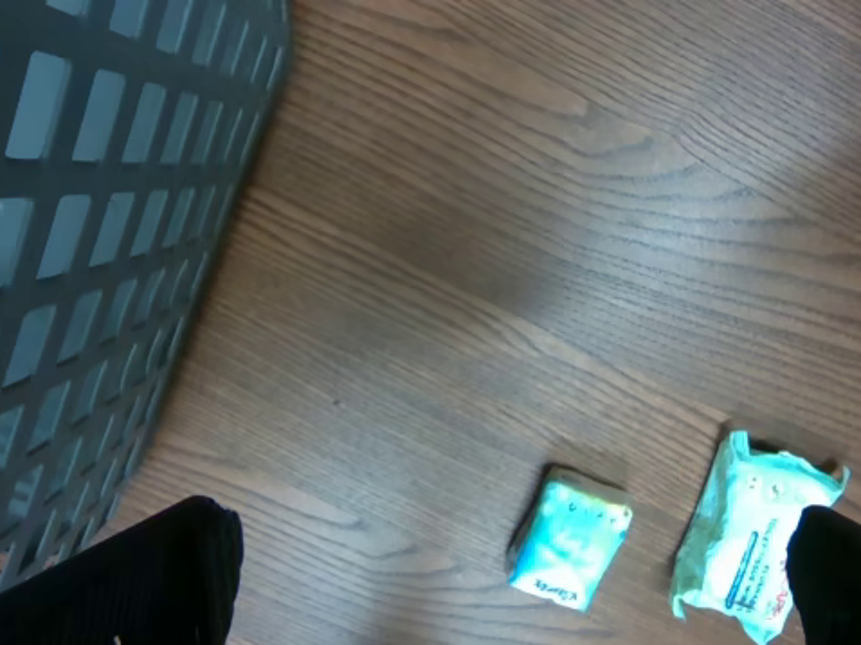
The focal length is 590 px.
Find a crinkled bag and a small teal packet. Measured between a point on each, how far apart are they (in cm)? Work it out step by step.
Crinkled bag: pixel (764, 485), depth ≈ 33.5 cm
Small teal packet: pixel (571, 534), depth ≈ 33.8 cm
Offset across the image ≈ 11.4 cm
Depth offset = 33.8 − 33.5 = 0.3 cm
Straight-line distance = √(offset across the image² + depth offset²) = √(11.4² + 0.3²) = 11.4 cm
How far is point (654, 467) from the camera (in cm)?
35.9
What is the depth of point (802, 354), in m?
0.34
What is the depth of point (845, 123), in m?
0.31
